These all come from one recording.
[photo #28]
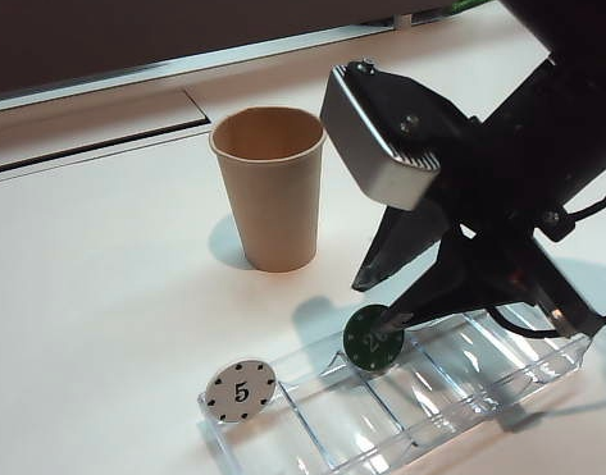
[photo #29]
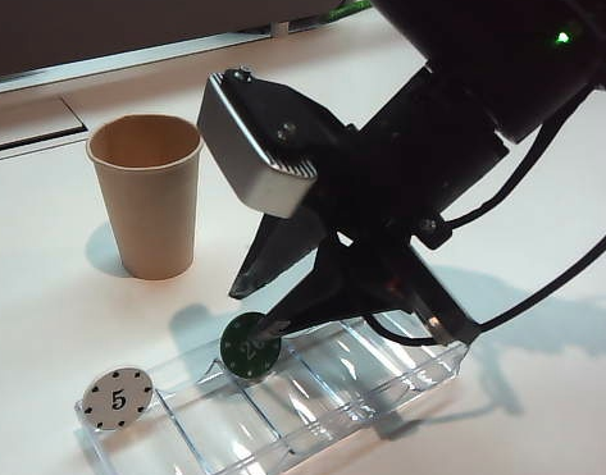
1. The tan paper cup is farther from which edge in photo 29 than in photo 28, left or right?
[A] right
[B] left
[A] right
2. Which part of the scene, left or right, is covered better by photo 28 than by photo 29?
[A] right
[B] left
[B] left
